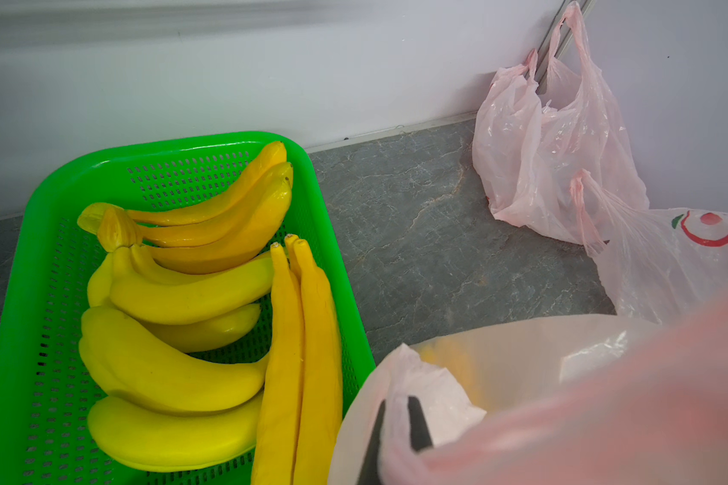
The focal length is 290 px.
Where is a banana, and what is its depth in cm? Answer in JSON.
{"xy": [153, 375], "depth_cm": 22.3}
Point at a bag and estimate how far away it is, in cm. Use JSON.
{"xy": [535, 143], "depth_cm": 42.9}
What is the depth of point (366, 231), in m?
0.437
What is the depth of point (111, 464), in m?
0.251
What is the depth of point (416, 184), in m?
0.497
